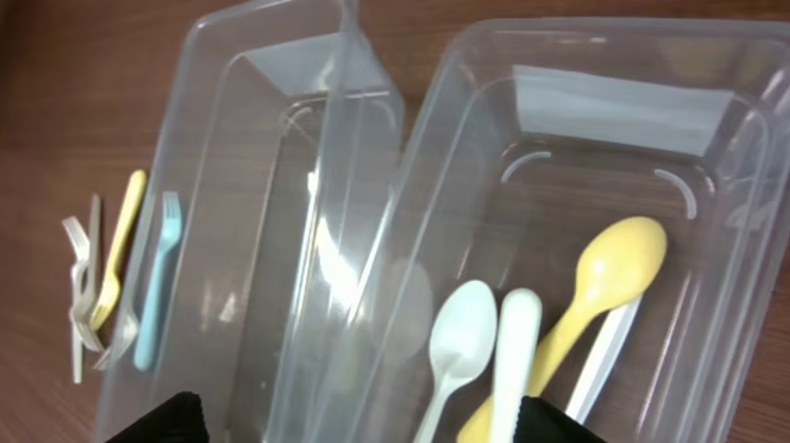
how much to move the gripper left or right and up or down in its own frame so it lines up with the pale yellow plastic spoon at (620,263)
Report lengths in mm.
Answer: Shift 130 mm right and 29 mm down.
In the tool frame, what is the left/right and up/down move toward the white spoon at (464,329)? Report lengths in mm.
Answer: It's 59 mm right and 76 mm down.
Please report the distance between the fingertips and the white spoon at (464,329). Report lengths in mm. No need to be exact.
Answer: I estimate 172 mm.
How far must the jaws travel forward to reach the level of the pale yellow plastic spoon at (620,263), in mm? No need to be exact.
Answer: 131 mm ahead.
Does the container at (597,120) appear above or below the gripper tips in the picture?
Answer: In the picture, the container at (597,120) is above the gripper tips.
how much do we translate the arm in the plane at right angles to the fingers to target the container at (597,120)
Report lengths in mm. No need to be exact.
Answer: It needs 121 mm right and 36 mm up.
